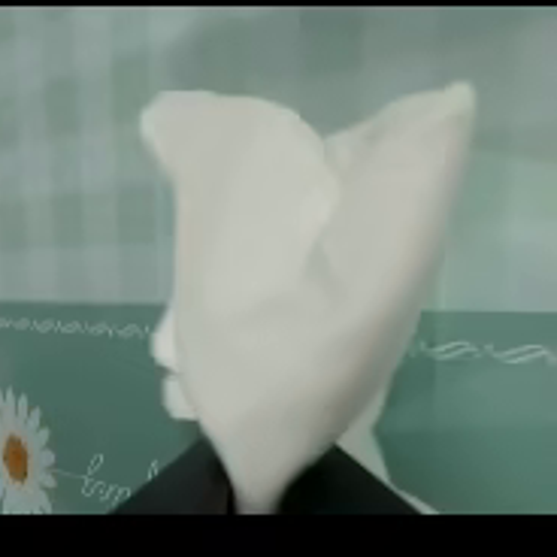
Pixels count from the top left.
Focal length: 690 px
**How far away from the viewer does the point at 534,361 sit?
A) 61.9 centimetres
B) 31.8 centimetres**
B)

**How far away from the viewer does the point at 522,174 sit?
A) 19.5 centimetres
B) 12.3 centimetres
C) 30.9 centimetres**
C)

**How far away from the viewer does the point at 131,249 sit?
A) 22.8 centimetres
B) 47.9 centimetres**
B)

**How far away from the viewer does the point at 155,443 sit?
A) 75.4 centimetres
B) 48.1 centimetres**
B)

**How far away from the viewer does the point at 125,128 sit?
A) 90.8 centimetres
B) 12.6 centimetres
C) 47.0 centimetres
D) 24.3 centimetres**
C)

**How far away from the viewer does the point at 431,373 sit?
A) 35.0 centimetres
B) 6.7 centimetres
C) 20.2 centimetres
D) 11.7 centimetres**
A)

